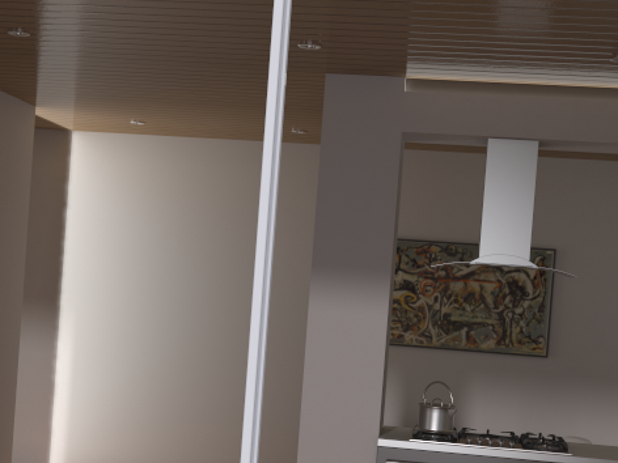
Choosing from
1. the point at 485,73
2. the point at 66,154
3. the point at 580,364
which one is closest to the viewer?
the point at 485,73

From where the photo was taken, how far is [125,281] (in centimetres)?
896

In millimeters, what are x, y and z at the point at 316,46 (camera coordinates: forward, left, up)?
(5237, -31, 822)

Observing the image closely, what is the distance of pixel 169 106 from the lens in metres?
7.41

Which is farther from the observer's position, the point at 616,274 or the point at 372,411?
the point at 616,274

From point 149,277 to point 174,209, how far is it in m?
0.56

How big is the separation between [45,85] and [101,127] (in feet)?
6.00

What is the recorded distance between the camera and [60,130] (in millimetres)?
9090

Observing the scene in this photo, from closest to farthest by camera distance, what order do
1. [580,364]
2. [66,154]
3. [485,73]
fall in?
[485,73], [580,364], [66,154]

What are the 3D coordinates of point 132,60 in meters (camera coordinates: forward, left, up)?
(5.91, 0.89, 0.86)

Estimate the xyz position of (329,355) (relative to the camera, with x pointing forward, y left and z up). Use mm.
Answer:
(5802, -102, -621)

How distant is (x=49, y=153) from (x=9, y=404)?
2.27m

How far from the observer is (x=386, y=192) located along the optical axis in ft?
19.1

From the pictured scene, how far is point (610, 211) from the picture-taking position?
8.56 metres

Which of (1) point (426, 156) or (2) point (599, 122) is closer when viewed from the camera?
(2) point (599, 122)

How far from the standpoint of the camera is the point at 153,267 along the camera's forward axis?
8.94 meters

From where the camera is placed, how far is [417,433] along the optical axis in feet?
19.4

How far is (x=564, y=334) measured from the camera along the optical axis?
8552 millimetres

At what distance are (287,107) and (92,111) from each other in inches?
61.2

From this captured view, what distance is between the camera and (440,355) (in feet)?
28.4

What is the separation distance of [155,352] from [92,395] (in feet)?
2.00

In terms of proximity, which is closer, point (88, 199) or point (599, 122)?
point (599, 122)

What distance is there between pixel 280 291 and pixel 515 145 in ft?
11.0
